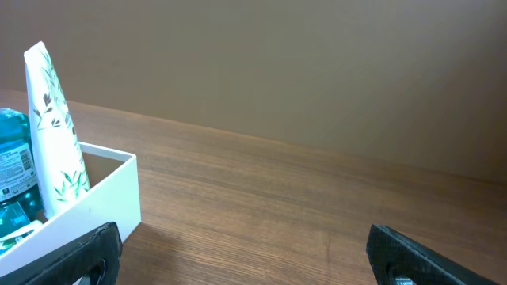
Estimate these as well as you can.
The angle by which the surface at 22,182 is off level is 88 deg.
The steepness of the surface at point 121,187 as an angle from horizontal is 90 deg.
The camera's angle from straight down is 64 deg.
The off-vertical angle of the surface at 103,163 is 7 deg.
